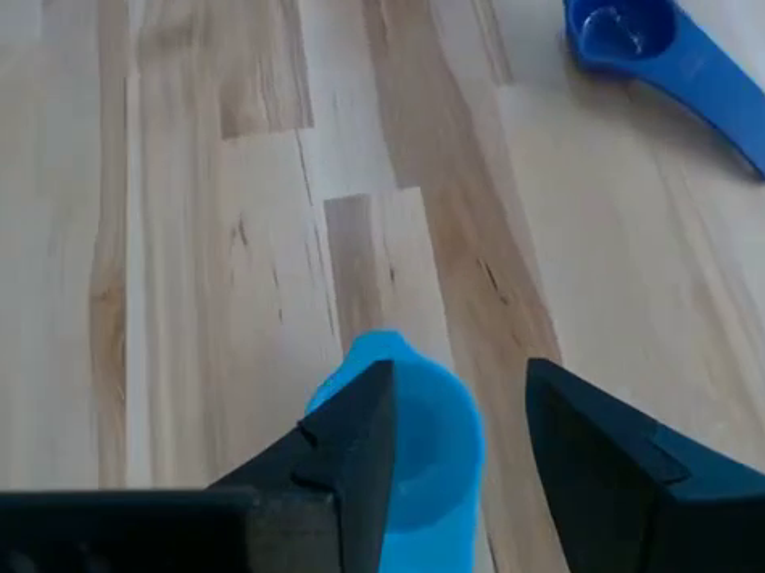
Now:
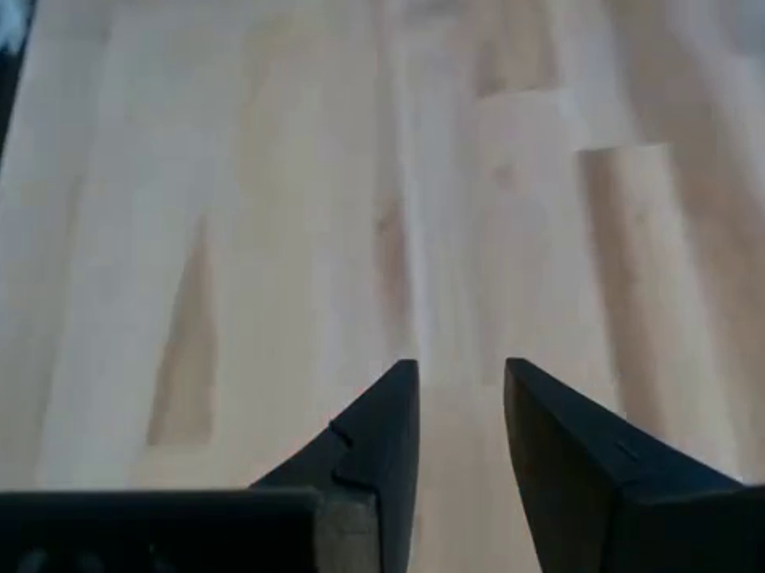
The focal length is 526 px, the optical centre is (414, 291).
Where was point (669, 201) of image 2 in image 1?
[424, 253]
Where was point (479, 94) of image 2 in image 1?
[222, 136]
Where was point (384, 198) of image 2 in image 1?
[104, 267]
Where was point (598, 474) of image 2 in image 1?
on the gripper
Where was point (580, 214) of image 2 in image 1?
[327, 273]
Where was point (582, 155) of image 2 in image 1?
[331, 205]
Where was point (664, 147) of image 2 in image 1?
[420, 191]
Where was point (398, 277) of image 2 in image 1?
[115, 362]
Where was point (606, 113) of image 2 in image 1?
[360, 154]
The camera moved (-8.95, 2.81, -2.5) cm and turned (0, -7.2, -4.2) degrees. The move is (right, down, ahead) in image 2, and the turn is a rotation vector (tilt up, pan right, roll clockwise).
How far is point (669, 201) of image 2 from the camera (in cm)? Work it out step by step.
Same point in image 1: (424, 253)
Lens distortion: small
Without the rotation = (424, 253) rotated by (0, 7.2, 4.2) degrees = (493, 256)
Parallax in x = 493 - 669 = -176 px
Pixels from centre = 493 - 414 = 79 px
Depth = (focal length * move right - pixels from centre * move ahead) / parallax = (526 * (-8.95) - 79 * (-2.5)) / (-176) = (-4707.7 - (-197.5)) / (-176) = -4510.2 / (-176) = 25.6 cm
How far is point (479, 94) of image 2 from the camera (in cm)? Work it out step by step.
Same point in image 1: (222, 136)
Lens distortion: small
Without the rotation = (222, 136) rotated by (0, 7.2, 4.2) degrees = (305, 131)
Parallax in x = 305 - 479 = -174 px
Pixels from centre = 305 - 414 = -109 px
Depth = (focal length * move right - pixels from centre * move ahead) / parallax = (526 * (-8.95) - (-109) * (-2.5)) / (-174) = (-4707.7 - 272.5) / (-174) = -4980.2 / (-174) = 28.6 cm
